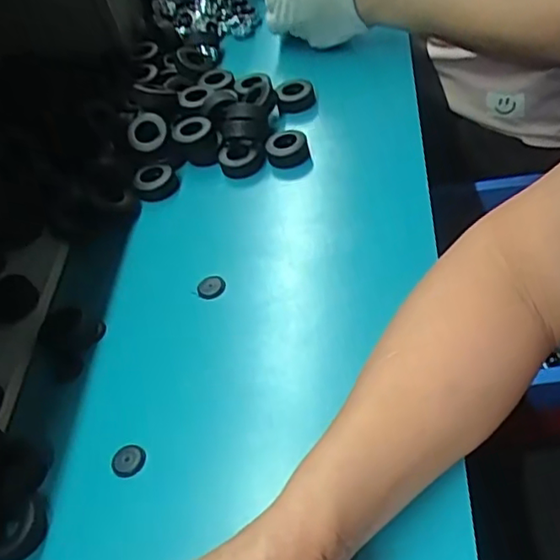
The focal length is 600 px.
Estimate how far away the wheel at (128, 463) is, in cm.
38.3
